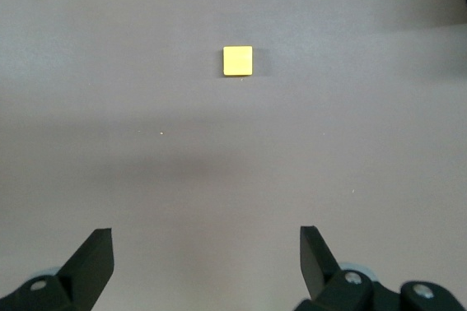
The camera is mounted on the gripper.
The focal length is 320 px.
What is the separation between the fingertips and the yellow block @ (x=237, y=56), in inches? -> 16.6 inches
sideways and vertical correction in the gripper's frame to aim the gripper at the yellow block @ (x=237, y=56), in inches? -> right by 1.2 inches; up by 4.7 inches
